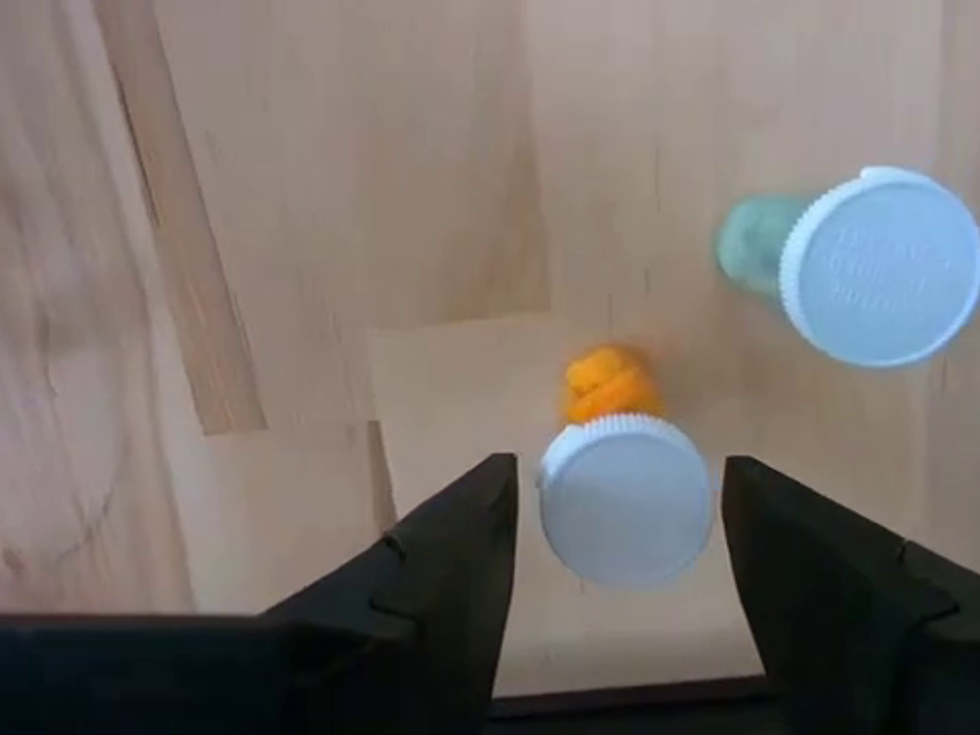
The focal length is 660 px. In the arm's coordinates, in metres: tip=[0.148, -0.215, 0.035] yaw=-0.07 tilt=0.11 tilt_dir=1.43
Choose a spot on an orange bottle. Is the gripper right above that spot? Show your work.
Orange bottle: pixel (609, 388)
Where the gripper would land: (632, 488)
Gap right in the picture: about -0.001 m
Gap up in the picture: about 0.006 m
Picture right, in the arm's axes = (cos(yaw), sin(yaw)) = (cos(-0.07), sin(-0.07)) = (0.998, -0.070)
Picture up, in the arm's axes = (-sin(yaw), cos(yaw)) = (0.070, 0.998)
Move = gap right * picture right + gap up * picture up = -0.001 * (0.998, -0.070) + 0.006 * (0.070, 0.998) = (-0.001, 0.006) m
Goal = tip + move = (0.148, -0.215) + (-0.001, 0.006) = (0.147, -0.209) m
Distance to move = sqrt((-0.001)^2 + 0.006^2) = 0.006 m
Lined up (within 0.02 m)? 0.006 < 0.02, so yes
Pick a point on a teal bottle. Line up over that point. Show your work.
Teal bottle: pixel (854, 266)
Where the gripper would land: (632, 488)
Gap right in the picture: about 0.029 m
Gap up in the picture: about 0.037 m
Picture right, in the arm's axes = (cos(yaw), sin(yaw)) = (cos(-0.07), sin(-0.07)) = (0.998, -0.070)
Picture up, in the arm's axes = (-sin(yaw), cos(yaw)) = (0.070, 0.998)
Move = gap right * picture right + gap up * picture up = 0.029 * (0.998, -0.070) + 0.037 * (0.070, 0.998) = (0.032, 0.035) m
Goal = tip + move = (0.148, -0.215) + (0.032, 0.035) = (0.180, -0.180) m
Distance to move = sqrt(0.032^2 + 0.035^2) = 0.047 m
Lined up to begin with (within 0.02 m)? 0.047 >= 0.02, so no
